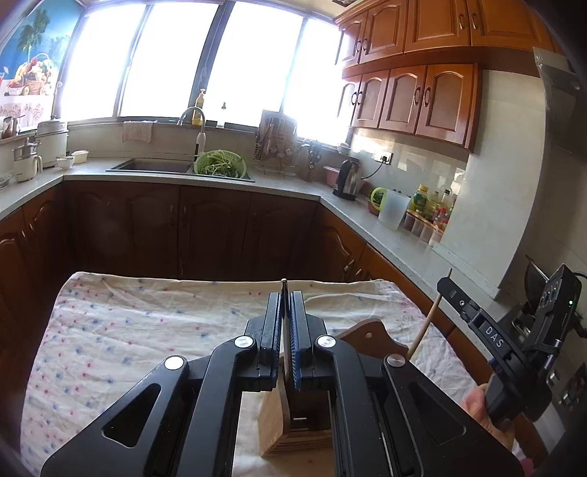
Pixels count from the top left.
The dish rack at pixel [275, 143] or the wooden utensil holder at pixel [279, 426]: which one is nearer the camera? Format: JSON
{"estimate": "wooden utensil holder"}
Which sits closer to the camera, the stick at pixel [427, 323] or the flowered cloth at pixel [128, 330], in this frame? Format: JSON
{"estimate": "stick"}
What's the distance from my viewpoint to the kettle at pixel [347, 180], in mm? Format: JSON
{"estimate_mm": 1236}
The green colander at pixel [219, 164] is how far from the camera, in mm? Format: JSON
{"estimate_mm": 1213}
